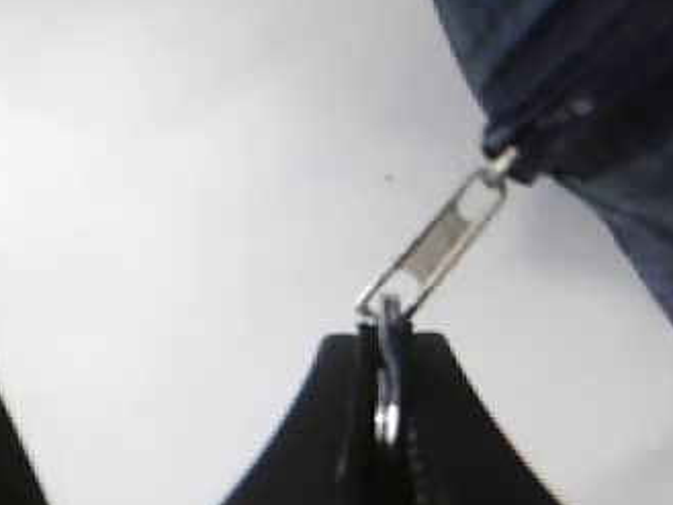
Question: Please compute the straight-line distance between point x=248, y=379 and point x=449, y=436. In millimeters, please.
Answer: 120 millimeters.

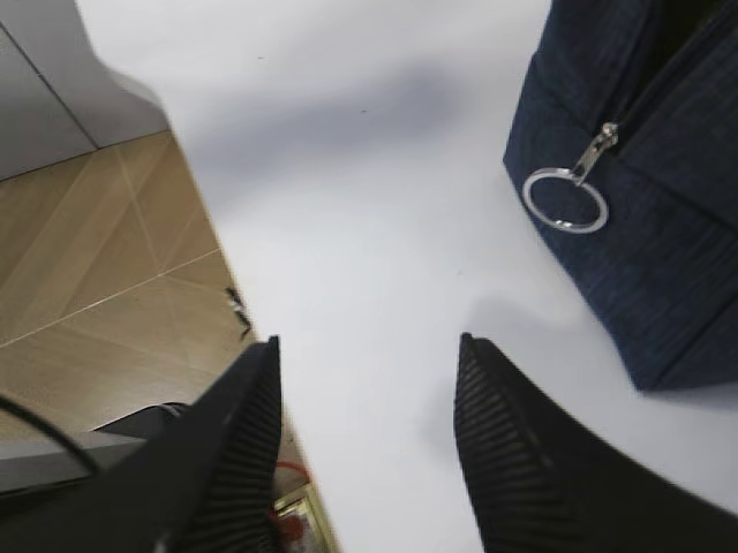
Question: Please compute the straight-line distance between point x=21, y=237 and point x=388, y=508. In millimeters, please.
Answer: 1315 millimeters.

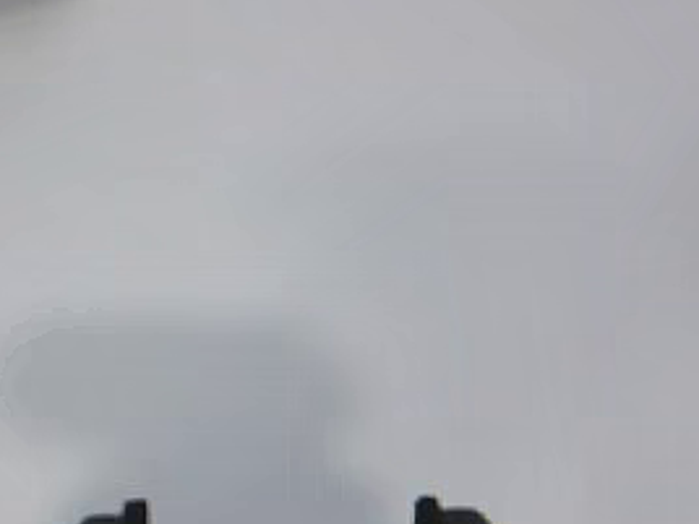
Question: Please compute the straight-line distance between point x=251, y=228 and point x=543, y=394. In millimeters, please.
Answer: 105 millimeters.

